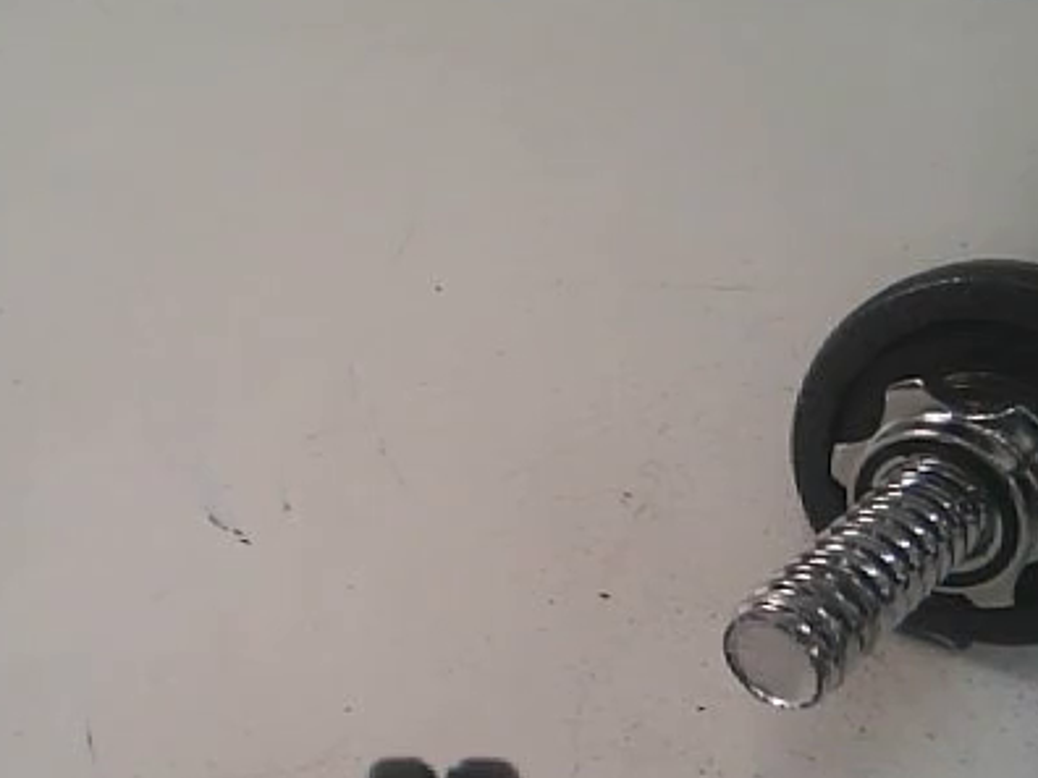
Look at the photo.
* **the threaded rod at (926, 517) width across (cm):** 2.0
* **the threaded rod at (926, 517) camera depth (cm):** 24.1
